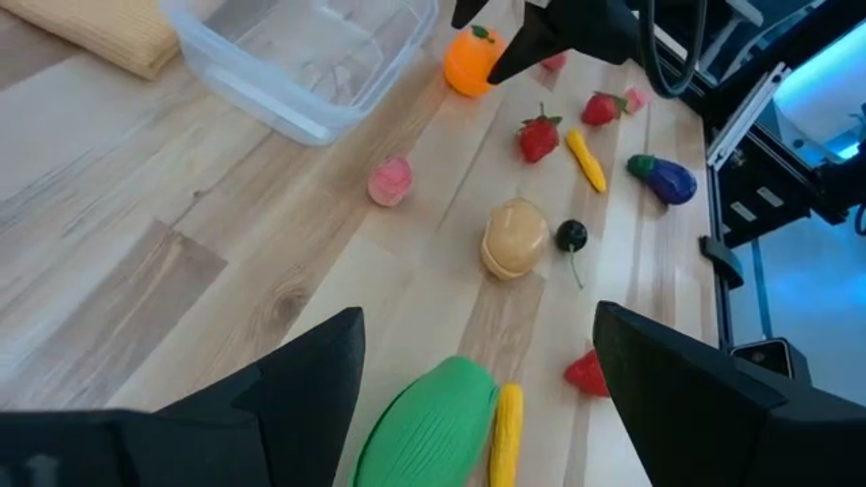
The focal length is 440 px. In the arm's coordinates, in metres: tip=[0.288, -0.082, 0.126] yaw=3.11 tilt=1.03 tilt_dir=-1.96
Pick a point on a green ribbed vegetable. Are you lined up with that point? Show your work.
Green ribbed vegetable: at (425, 441)
Going straight down, the gripper lands at: (316, 423)
Gap right in the picture ~ 0.036 m
Gap up in the picture ~ -0.011 m
Picture right, in the arm's axes = (cos(yaw), sin(yaw)) = (cos(3.11), sin(3.11)) = (-1.000, 0.032)
Picture up, in the arm's axes = (-sin(yaw), cos(yaw)) = (-0.032, -1.000)
Move = gap right * picture right + gap up * picture up = 0.036 * (-1.000, 0.032) + (-0.011) * (-0.032, -1.000) = (-0.036, 0.012) m
Goal = tip + move = (0.288, -0.082) + (-0.036, 0.012) = (0.252, -0.070) m
Distance to move = sqrt((-0.036)**2 + 0.012**2) = 0.038 m
Lined up (within 0.02 m)? 0.038 >= 0.02, so no
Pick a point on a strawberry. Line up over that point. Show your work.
Strawberry: at (536, 135)
Going straight down, the gripper lands at: (316, 423)
Gap right in the picture ~ 0.139 m
Gap up in the picture ~ 0.235 m
Picture right, in the arm's axes = (cos(yaw), sin(yaw)) = (cos(3.11), sin(3.11)) = (-1.000, 0.032)
Picture up, in the arm's axes = (-sin(yaw), cos(yaw)) = (-0.032, -1.000)
Move = gap right * picture right + gap up * picture up = 0.139 * (-1.000, 0.032) + 0.235 * (-0.032, -1.000) = (-0.147, -0.231) m
Goal = tip + move = (0.288, -0.082) + (-0.147, -0.231) = (0.141, -0.313) m
Distance to move = sqrt((-0.147)**2 + (-0.231)**2) = 0.274 m
Lined up before the move (within 0.02 m)? 0.274 >= 0.02, so no
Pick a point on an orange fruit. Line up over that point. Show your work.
Orange fruit: at (474, 53)
Going straight down, the gripper lands at: (316, 423)
Gap right in the picture ~ 0.069 m
Gap up in the picture ~ 0.280 m
Picture right, in the arm's axes = (cos(yaw), sin(yaw)) = (cos(3.11), sin(3.11)) = (-1.000, 0.032)
Picture up, in the arm's axes = (-sin(yaw), cos(yaw)) = (-0.032, -1.000)
Move = gap right * picture right + gap up * picture up = 0.069 * (-1.000, 0.032) + 0.280 * (-0.032, -1.000) = (-0.078, -0.278) m
Goal = tip + move = (0.288, -0.082) + (-0.078, -0.278) = (0.210, -0.360) m
Distance to move = sqrt((-0.078)**2 + (-0.278)**2) = 0.289 m
Lined up before the move (within 0.02 m)? 0.289 >= 0.02, so no
